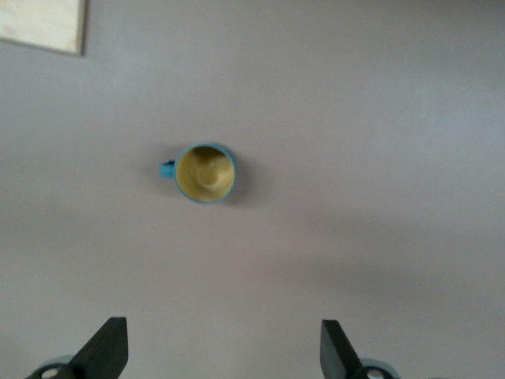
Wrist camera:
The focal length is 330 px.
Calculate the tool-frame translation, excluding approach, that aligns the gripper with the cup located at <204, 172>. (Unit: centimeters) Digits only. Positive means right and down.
[-5.8, -7.0]

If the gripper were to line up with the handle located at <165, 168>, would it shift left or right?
left

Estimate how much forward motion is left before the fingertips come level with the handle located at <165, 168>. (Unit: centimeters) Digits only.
30.0

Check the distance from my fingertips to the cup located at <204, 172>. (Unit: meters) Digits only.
0.394

